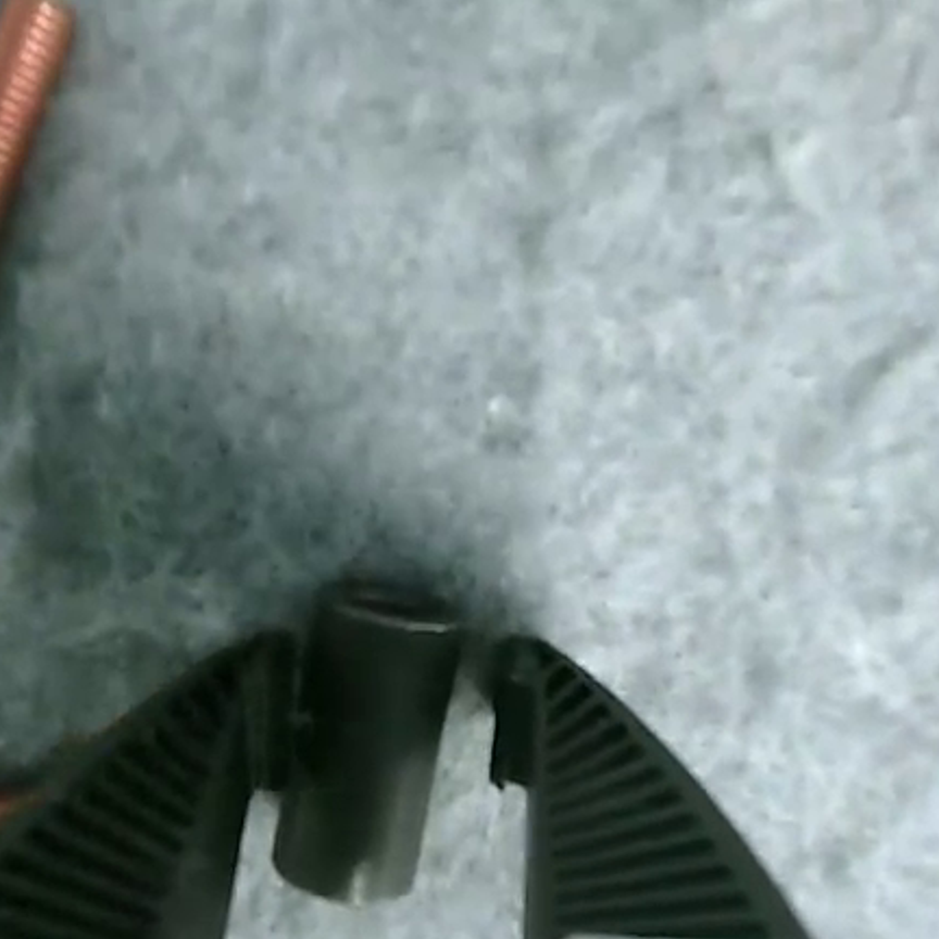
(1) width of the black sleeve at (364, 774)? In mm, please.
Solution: about 16 millimeters
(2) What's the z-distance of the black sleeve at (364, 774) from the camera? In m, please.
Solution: about 0.106 meters
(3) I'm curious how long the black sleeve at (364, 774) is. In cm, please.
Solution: about 3.4 centimeters
